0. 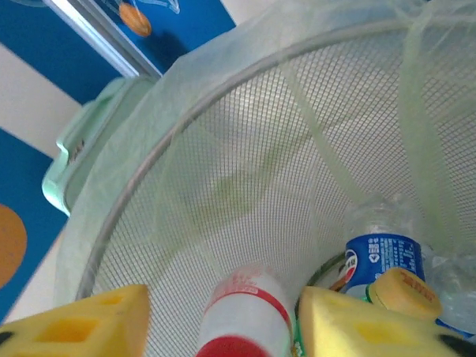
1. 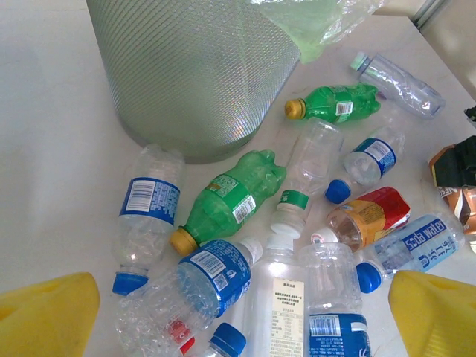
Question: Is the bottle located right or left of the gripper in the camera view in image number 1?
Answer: Left.

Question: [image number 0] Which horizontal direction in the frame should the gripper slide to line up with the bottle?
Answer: Right.

